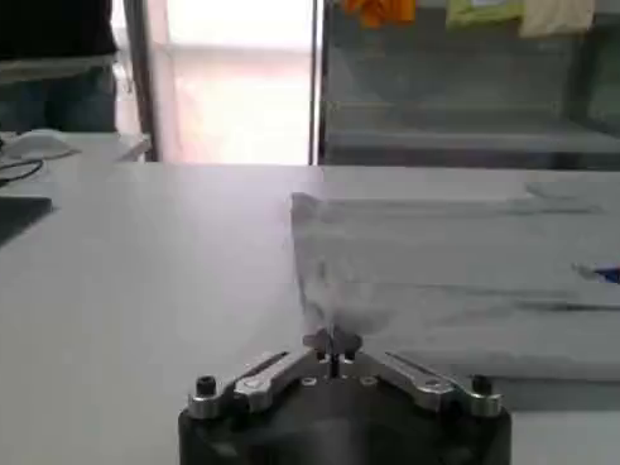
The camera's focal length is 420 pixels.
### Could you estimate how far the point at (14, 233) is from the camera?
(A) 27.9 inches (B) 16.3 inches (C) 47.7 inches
B

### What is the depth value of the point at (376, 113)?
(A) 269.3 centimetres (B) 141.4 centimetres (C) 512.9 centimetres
B

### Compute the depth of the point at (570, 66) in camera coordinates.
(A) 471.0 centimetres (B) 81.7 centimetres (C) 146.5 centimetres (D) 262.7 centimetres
C

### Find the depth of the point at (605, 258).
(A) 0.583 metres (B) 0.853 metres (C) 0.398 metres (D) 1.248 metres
C

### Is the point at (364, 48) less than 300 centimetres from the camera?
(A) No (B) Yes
B

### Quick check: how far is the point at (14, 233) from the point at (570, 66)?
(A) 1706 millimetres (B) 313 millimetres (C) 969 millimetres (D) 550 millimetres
A

